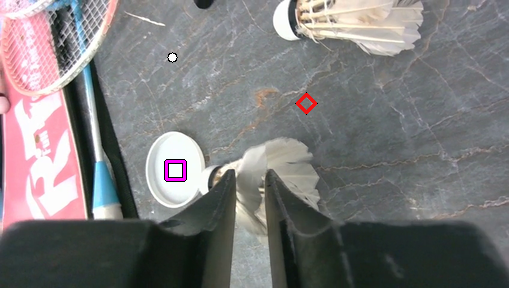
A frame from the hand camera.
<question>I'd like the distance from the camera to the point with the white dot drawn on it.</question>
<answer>0.243 m</answer>
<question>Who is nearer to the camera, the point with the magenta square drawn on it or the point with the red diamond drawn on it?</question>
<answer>the point with the red diamond drawn on it</answer>
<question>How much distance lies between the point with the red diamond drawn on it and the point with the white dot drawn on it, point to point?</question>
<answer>0.140 m</answer>
